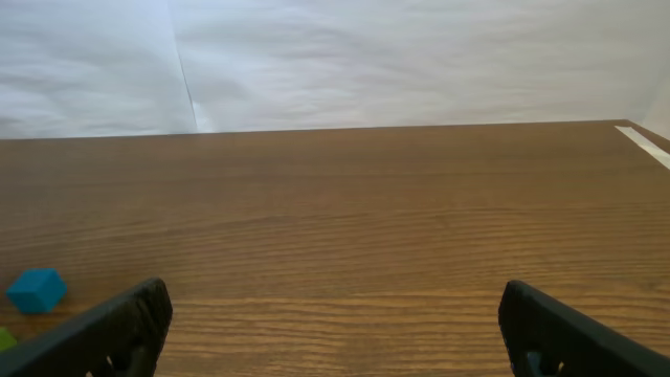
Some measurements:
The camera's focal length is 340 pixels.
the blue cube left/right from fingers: Left 263 mm.
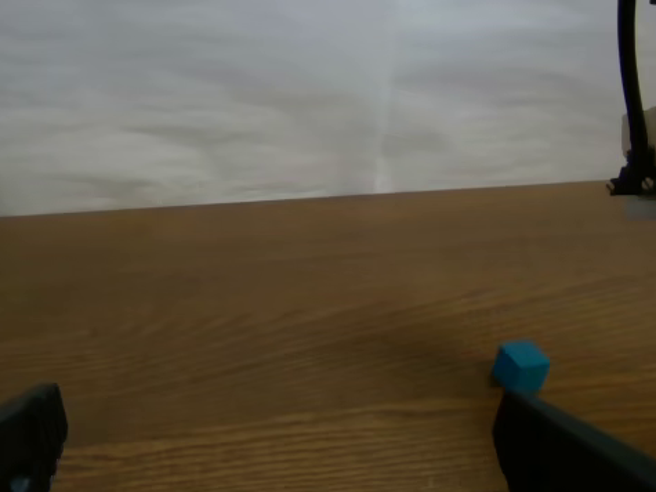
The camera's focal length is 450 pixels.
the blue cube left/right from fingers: Right 166 mm.
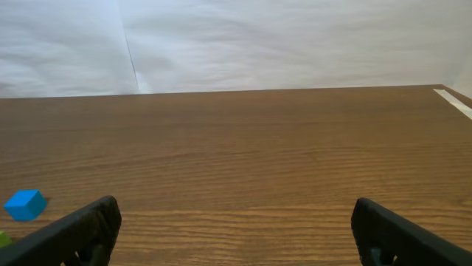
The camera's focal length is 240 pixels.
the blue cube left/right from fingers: Left 263 mm.
